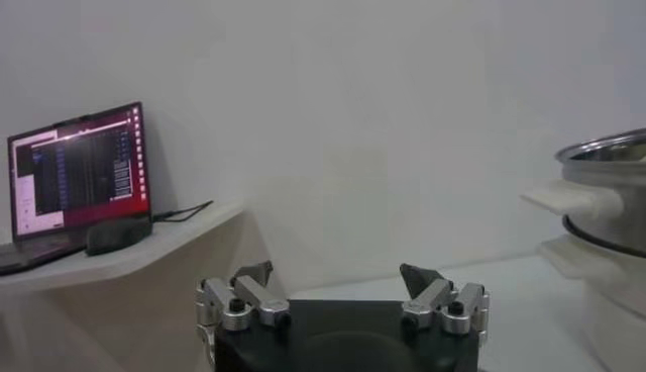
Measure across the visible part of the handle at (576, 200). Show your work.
Real span ~ 7.4 cm
Opposite edges: (529, 191), (623, 209)
Span in pixels = sqrt((623 - 529)**2 + (209 - 191)**2) = 96 px
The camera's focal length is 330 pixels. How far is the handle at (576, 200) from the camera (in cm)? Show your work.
Depth = focal length * real span / span in pixels = 330 * 7.4 / 96 = 25.4 cm
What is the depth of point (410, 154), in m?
0.610
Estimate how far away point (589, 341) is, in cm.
32.7
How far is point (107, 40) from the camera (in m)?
0.726
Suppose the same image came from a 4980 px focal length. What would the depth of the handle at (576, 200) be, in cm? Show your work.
Depth = focal length * real span / span in pixels = 4980 * 7.4 / 96 = 383.9 cm
